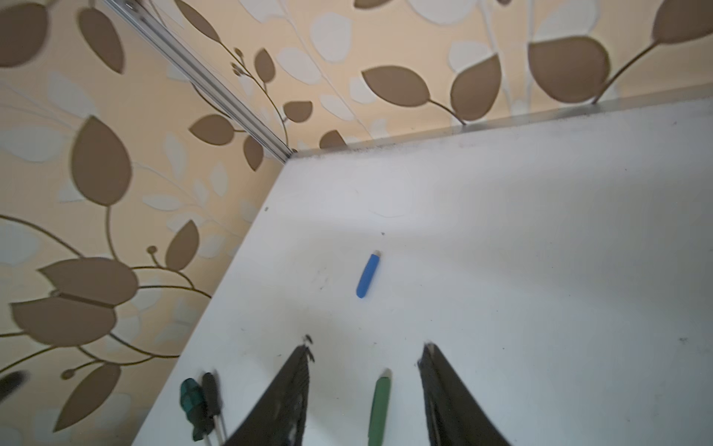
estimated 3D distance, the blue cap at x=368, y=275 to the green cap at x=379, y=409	14.1 centimetres
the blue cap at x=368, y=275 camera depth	34.6 centimetres
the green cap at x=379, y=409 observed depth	25.8 centimetres
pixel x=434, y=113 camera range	42.3 centimetres
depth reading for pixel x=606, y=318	20.7 centimetres
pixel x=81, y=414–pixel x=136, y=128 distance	52.1 centimetres
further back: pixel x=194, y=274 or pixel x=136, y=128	pixel x=194, y=274
